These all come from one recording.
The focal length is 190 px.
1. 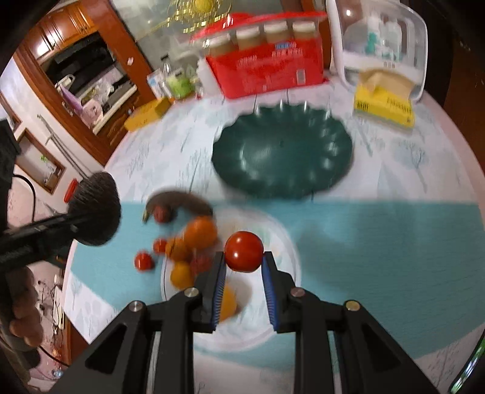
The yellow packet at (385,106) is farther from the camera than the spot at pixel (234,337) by 4.2cm.
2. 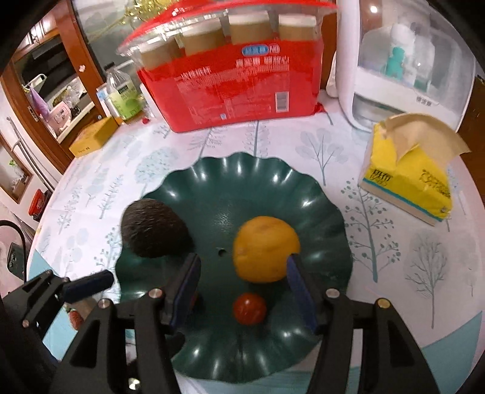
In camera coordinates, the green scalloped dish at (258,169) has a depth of 21.2cm.
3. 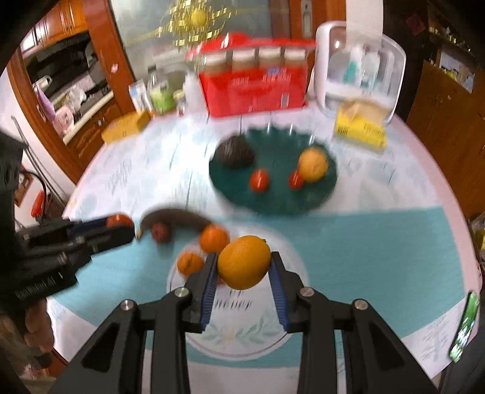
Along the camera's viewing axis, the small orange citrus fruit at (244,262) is 10.3cm out.
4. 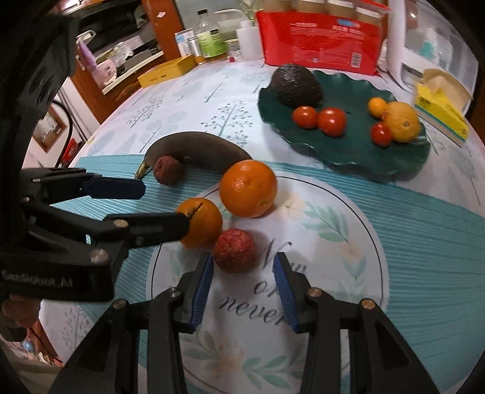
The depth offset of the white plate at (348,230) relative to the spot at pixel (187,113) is -13.7cm.
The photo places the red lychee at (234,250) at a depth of 11.7cm.
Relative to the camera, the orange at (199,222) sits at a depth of 12.7cm.
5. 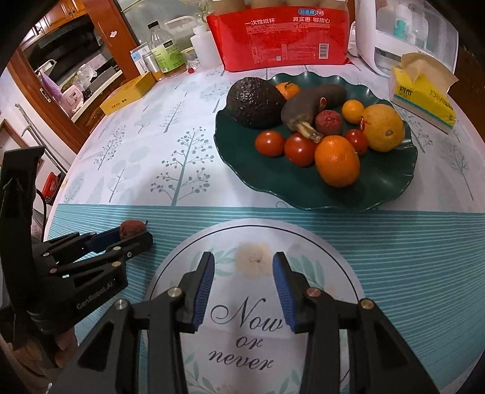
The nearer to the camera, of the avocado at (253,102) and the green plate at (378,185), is the green plate.
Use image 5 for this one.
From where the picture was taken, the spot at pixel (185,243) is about 16.8cm away.
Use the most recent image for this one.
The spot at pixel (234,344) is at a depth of 11.8cm.
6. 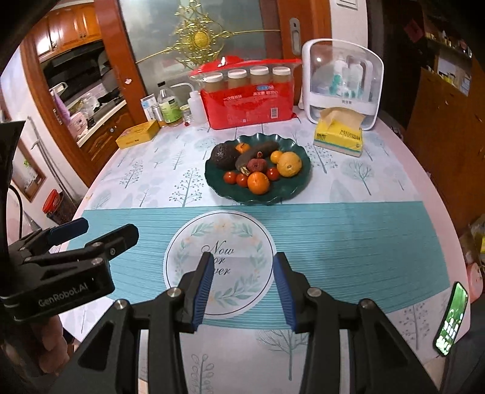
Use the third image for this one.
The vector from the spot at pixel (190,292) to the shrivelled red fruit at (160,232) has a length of 22.1cm.
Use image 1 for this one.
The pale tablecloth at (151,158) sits 42.5cm from the camera.
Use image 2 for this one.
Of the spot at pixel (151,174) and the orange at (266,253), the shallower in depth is the orange at (266,253).
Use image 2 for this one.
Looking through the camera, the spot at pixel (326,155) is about 23.2cm away.
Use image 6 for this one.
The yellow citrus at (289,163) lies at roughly 36.0cm from the camera.
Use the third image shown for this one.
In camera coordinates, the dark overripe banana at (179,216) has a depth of 27.8cm.
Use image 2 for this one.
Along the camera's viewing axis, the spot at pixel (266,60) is 19.0cm out.
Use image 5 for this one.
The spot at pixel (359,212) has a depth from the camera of 14.3cm.
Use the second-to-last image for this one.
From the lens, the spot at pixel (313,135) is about 13.8cm away.
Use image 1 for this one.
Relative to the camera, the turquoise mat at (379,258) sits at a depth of 17.8cm.
